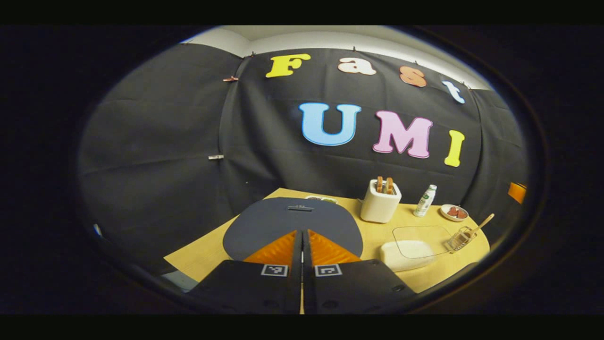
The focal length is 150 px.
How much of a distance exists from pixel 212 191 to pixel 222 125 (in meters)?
0.54

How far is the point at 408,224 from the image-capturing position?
0.53 metres

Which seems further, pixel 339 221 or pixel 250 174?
pixel 250 174

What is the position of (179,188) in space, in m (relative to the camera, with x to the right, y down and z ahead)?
(-0.751, 0.110, 0.687)

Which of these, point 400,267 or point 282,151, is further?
point 282,151

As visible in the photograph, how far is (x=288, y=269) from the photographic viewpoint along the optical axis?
2.68 inches

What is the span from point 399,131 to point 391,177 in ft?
1.02

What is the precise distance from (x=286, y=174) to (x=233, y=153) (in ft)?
1.38

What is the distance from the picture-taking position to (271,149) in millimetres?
899

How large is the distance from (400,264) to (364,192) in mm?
616

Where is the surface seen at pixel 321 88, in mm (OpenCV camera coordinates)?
(107, -539, 727)

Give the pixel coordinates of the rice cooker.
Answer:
[292,222]

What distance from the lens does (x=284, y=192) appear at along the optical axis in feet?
3.02

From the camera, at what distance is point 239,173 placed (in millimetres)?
1024

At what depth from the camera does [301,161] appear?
2.939ft

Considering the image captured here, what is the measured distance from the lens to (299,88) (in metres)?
0.75

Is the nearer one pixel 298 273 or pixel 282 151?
pixel 298 273

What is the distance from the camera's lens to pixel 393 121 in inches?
26.91
